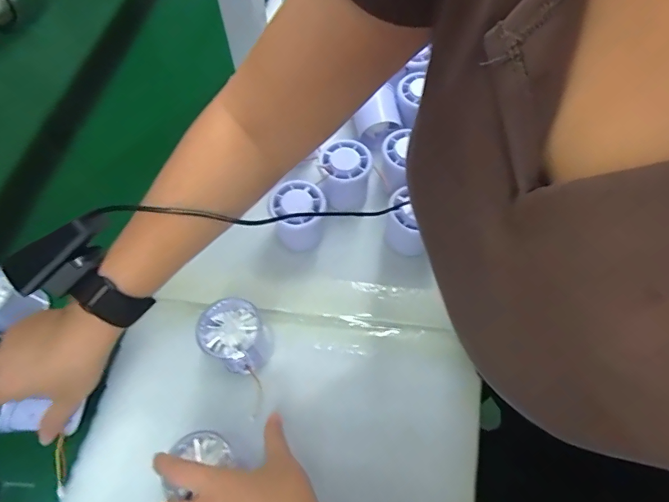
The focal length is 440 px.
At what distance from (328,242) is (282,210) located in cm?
6.6

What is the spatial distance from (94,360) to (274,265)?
184mm

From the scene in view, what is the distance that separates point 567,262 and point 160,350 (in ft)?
1.26

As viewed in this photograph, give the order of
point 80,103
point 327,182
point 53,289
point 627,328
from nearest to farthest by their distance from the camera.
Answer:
point 627,328, point 53,289, point 327,182, point 80,103

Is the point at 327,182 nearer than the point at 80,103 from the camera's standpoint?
Yes

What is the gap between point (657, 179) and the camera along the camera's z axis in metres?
0.12

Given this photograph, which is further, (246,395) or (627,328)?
(246,395)

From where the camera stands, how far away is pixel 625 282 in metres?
0.13

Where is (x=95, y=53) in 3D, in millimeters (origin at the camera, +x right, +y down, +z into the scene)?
(-331, -273, 603)

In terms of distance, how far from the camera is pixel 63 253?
28.9 centimetres

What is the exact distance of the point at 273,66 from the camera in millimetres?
265

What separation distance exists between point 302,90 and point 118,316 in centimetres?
20.9

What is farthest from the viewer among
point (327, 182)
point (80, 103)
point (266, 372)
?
point (80, 103)

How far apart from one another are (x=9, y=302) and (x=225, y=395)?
21.2 cm

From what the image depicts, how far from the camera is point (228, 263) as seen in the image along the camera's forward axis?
447mm

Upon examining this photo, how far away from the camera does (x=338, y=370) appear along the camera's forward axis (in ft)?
1.40

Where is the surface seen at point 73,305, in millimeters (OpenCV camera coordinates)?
(-197, 41, 330)

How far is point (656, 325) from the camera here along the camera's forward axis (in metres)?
0.13

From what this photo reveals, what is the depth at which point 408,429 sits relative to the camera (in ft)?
1.30

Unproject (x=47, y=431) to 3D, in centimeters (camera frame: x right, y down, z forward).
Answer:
(-23.4, 14.7, 35.6)

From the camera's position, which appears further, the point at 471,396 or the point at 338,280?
the point at 338,280

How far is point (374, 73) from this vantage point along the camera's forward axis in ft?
0.85

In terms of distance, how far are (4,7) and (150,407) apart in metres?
0.62
